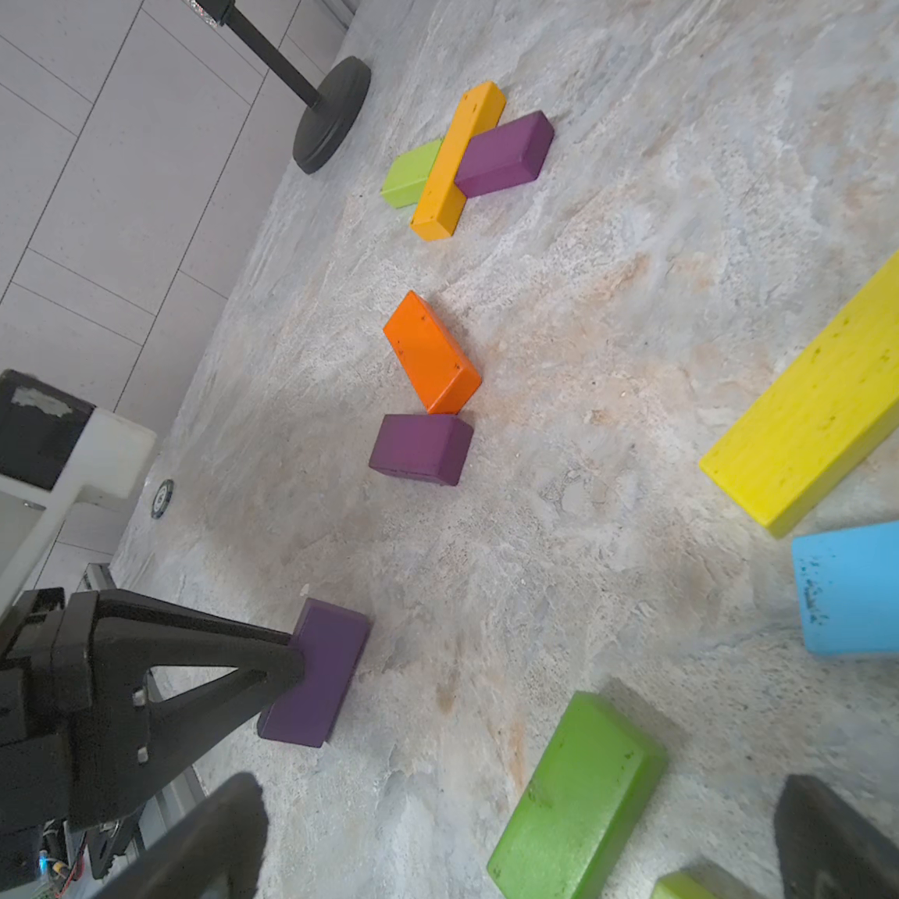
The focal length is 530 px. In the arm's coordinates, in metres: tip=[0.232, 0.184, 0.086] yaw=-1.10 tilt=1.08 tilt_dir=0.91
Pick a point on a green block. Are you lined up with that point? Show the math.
Green block: pixel (602, 763)
Going straight down, the gripper lands at: (691, 792)
Offset right in the picture ≈ -0.021 m
Offset up in the picture ≈ 0.006 m
Picture right, in the arm's axes = (cos(yaw), sin(yaw)) = (cos(-1.10), sin(-1.10)) = (0.454, -0.891)
Picture up, in the arm's axes = (-sin(yaw), cos(yaw)) = (0.891, 0.454)
Move = offset right * picture right + offset up * picture up = -0.021 * (0.454, -0.891) + 0.006 * (0.891, 0.454) = (-0.004, 0.021) m
New position = tip + move = (0.232, 0.184) + (-0.004, 0.021) = (0.228, 0.205) m
Length of the move = sqrt((-0.004)^2 + 0.021^2) = 0.021 m
Lined up (within 0.02 m)? 0.021 >= 0.02, so no
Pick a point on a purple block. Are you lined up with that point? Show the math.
Purple block: pixel (508, 151)
Going straight down, the gripper lands at: (691, 792)
Offset right in the picture ≈ -0.052 m
Offset up in the picture ≈ 0.290 m
Picture right, in the arm's axes = (cos(yaw), sin(yaw)) = (cos(-1.10), sin(-1.10)) = (0.454, -0.891)
Picture up, in the arm's axes = (-sin(yaw), cos(yaw)) = (0.891, 0.454)
Move = offset right * picture right + offset up * picture up = -0.052 * (0.454, -0.891) + 0.290 * (0.891, 0.454) = (0.235, 0.178) m
New position = tip + move = (0.232, 0.184) + (0.235, 0.178) = (0.467, 0.362) m
Length of the move = sqrt(0.235^2 + 0.178^2) = 0.295 m
Lined up (within 0.02 m)? 0.295 >= 0.02, so no
